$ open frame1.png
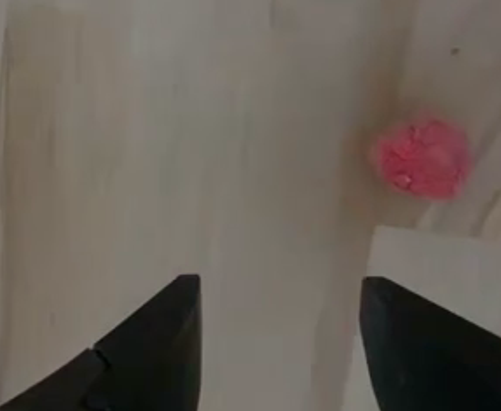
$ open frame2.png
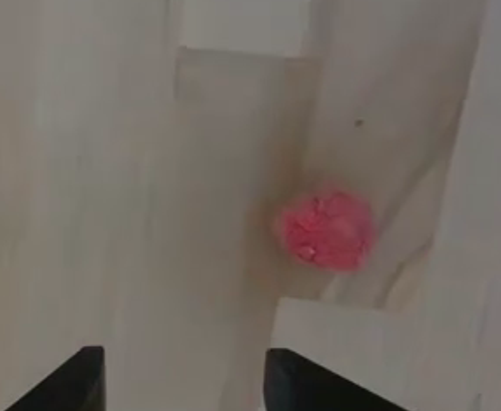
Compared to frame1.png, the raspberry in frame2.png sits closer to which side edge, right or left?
Left.
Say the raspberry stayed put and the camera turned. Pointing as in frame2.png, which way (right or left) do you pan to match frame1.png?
Left.
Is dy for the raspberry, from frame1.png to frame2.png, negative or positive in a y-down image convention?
Positive.
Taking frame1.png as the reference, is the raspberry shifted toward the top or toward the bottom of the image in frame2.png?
Toward the bottom.
